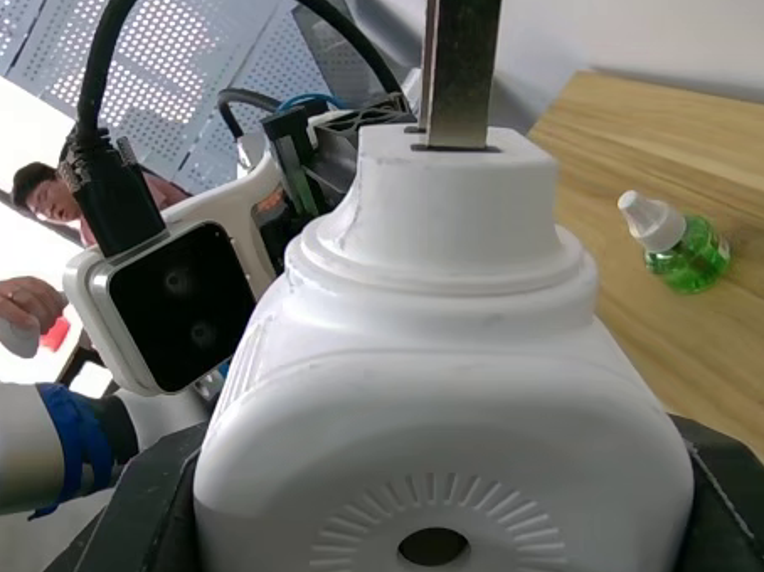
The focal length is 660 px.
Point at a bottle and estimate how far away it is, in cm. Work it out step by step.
Pixel: (687, 254)
Opposite edges: (620, 200), (718, 276)
Apparent span = sqrt((718 - 620)^2 + (276 - 200)^2) = 124 px
Actual span: about 7.8 cm
Distance from the camera = focal length * actual span / apparent span = 660 * 7.8 / 124 = 41.5 cm
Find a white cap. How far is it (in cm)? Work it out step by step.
Pixel: (657, 222)
Opposite edges: (624, 193), (675, 244)
Apparent span = sqrt((675 - 624)^2 + (244 - 193)^2) = 72 px
Actual span: about 4.4 cm
Distance from the camera = focal length * actual span / apparent span = 660 * 4.4 / 72 = 40.3 cm
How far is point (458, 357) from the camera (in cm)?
6.7
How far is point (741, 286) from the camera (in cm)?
38.7
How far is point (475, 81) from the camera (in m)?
0.071
